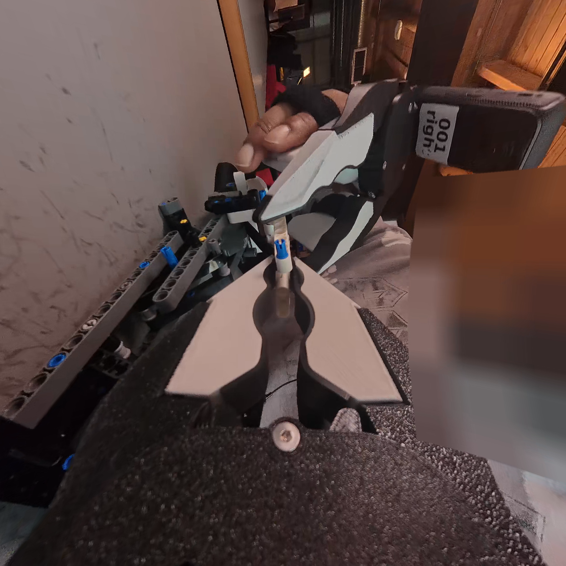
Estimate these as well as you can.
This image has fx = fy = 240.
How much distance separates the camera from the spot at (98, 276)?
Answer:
12 cm
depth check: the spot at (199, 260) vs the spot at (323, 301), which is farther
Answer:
the spot at (199, 260)
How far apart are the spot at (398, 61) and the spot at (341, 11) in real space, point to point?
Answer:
141 cm
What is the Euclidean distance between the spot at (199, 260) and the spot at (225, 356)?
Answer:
8 cm
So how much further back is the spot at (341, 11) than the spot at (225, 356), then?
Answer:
424 cm
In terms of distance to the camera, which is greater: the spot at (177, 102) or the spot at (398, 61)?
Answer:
the spot at (398, 61)
